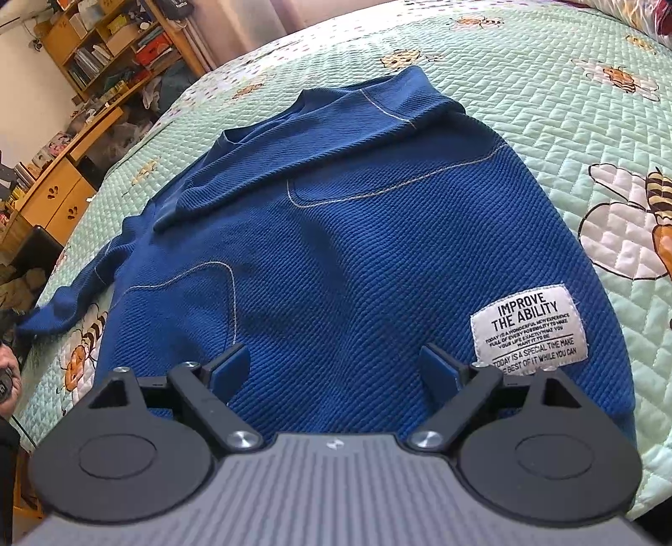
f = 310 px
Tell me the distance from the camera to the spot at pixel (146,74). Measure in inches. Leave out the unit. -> 63.1
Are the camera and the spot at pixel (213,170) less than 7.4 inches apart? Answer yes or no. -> No
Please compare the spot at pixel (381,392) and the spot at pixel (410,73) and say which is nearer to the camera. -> spot at pixel (381,392)
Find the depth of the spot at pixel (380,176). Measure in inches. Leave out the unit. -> 9.5
